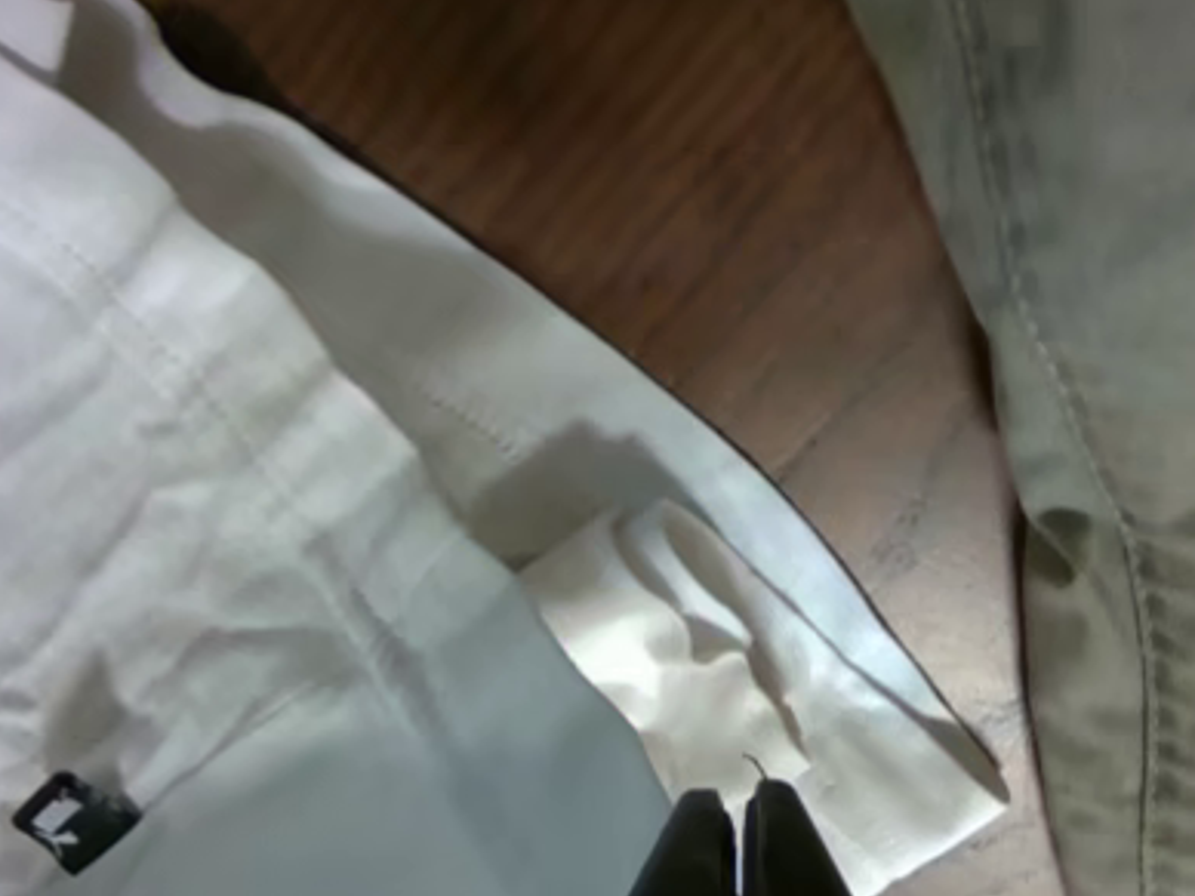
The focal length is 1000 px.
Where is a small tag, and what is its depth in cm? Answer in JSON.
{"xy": [75, 814], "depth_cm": 18.5}
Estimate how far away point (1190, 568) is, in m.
0.135
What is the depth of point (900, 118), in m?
0.133
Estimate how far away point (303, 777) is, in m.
0.183
